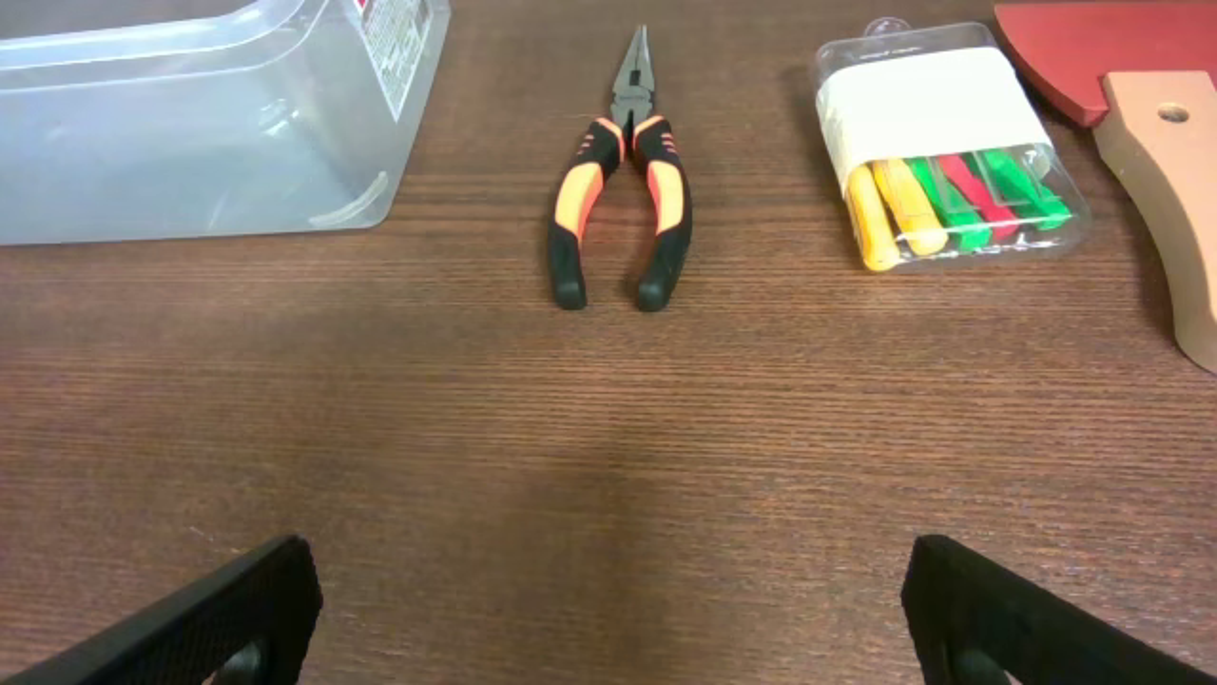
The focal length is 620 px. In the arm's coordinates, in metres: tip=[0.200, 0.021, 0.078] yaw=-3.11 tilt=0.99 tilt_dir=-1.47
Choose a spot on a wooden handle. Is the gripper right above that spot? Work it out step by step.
Wooden handle: at (1155, 134)
Going straight down, the gripper lands at: (636, 638)
Error right in the picture ≈ 0.193 m
Error up in the picture ≈ 0.164 m
Picture right, in the arm's axes = (cos(yaw), sin(yaw)) = (cos(-3.11), sin(-3.11)) = (-1.000, -0.032)
Picture up, in the arm's axes = (-sin(yaw), cos(yaw)) = (0.032, -1.000)
Move = error right * picture right + error up * picture up = 0.193 * (-1.000, -0.032) + 0.164 * (0.032, -1.000) = (-0.188, -0.170) m
New position = tip + move = (0.200, 0.021) + (-0.188, -0.170) = (0.012, -0.149) m
Length of the move = sqrt((-0.188)^2 + (-0.170)^2) = 0.253 m
Lined up (within 0.02 m)? 0.253 >= 0.02, so no
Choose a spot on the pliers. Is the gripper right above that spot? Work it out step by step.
Pliers: at (636, 134)
Going straight down, the gripper lands at: (636, 638)
Error right in the picture ≈ 0.005 m
Error up in the picture ≈ 0.187 m
Picture right, in the arm's axes = (cos(yaw), sin(yaw)) = (cos(-3.11), sin(-3.11)) = (-1.000, -0.032)
Picture up, in the arm's axes = (-sin(yaw), cos(yaw)) = (0.032, -1.000)
Move = error right * picture right + error up * picture up = 0.005 * (-1.000, -0.032) + 0.187 * (0.032, -1.000) = (0.001, -0.187) m
New position = tip + move = (0.200, 0.021) + (0.001, -0.187) = (0.201, -0.166) m
Length of the move = sqrt(0.001^2 + (-0.187)^2) = 0.187 m
Lined up (within 0.02 m)? 0.187 >= 0.02, so no
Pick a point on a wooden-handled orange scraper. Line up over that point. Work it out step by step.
Wooden-handled orange scraper: at (1117, 58)
Going straight down, the gripper lands at: (636, 638)
Error right in the picture ≈ 0.200 m
Error up in the picture ≈ 0.211 m
Picture right, in the arm's axes = (cos(yaw), sin(yaw)) = (cos(-3.11), sin(-3.11)) = (-1.000, -0.032)
Picture up, in the arm's axes = (-sin(yaw), cos(yaw)) = (0.032, -1.000)
Move = error right * picture right + error up * picture up = 0.200 * (-1.000, -0.032) + 0.211 * (0.032, -1.000) = (-0.193, -0.217) m
New position = tip + move = (0.200, 0.021) + (-0.193, -0.217) = (0.007, -0.196) m
Length of the move = sqrt((-0.193)^2 + (-0.217)^2) = 0.290 m
Lined up to begin with (within 0.02 m)? 0.290 >= 0.02, so no
